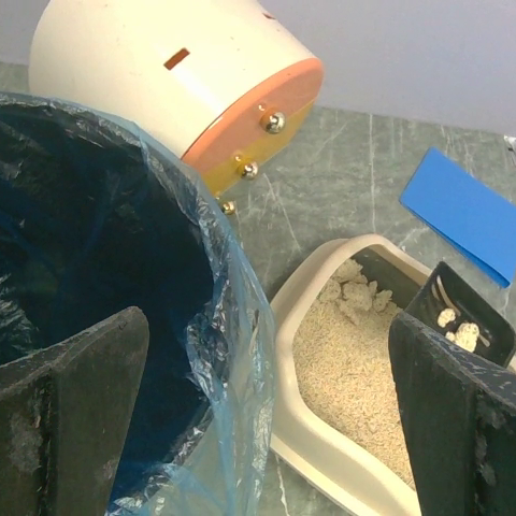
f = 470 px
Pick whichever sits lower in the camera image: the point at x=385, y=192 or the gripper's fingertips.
the gripper's fingertips
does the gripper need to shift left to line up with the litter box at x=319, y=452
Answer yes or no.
no
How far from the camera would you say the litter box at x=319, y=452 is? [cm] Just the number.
44.7
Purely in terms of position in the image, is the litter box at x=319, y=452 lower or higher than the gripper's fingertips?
lower
